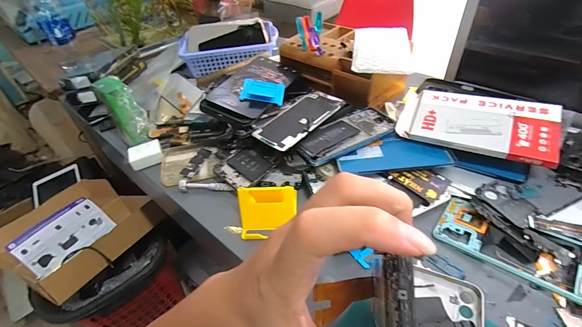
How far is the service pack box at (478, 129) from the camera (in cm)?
43.2
